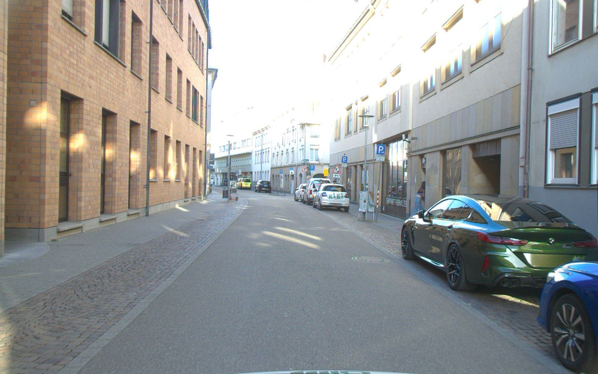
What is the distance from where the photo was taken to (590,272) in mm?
4278

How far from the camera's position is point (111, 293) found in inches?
268

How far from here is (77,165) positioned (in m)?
13.6

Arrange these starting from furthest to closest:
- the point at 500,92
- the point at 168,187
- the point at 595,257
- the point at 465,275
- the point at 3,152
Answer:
1. the point at 168,187
2. the point at 500,92
3. the point at 3,152
4. the point at 465,275
5. the point at 595,257

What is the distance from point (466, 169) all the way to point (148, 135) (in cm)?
1252

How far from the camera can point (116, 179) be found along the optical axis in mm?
16613

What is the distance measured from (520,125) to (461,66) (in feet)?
16.8

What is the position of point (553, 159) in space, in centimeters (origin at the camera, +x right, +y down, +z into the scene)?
(538, -50, 1085)

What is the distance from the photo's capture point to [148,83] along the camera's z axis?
20501mm

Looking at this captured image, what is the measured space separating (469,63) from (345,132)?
2414cm

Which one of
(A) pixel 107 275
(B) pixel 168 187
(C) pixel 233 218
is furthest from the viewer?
(B) pixel 168 187

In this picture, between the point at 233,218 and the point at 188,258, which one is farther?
the point at 233,218

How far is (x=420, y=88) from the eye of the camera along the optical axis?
21.9m

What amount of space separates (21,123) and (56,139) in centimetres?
77

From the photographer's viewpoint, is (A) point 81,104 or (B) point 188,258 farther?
(A) point 81,104

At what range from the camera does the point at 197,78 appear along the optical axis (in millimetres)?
34355

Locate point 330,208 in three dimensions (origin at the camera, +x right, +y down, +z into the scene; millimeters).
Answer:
(1473, 1315, 27853)

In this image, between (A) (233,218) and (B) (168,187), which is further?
(B) (168,187)

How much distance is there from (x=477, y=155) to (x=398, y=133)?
34.9ft

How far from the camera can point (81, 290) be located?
7.09 metres

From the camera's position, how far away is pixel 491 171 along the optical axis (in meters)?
15.8

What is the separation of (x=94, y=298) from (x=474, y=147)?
12.5 m

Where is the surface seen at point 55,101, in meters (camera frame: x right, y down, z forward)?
(-5.77, -1.84, 11.71)
